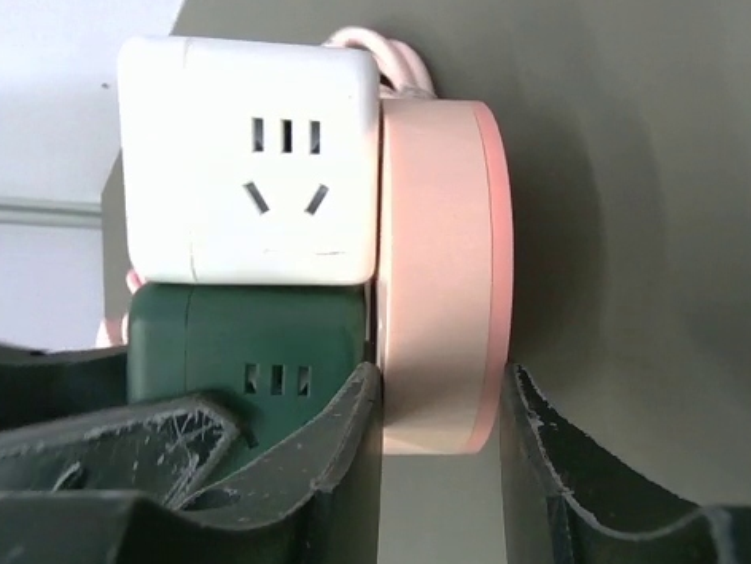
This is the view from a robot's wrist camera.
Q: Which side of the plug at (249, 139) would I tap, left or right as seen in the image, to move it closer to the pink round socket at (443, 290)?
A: left
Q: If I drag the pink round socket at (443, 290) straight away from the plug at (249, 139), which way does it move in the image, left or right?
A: right
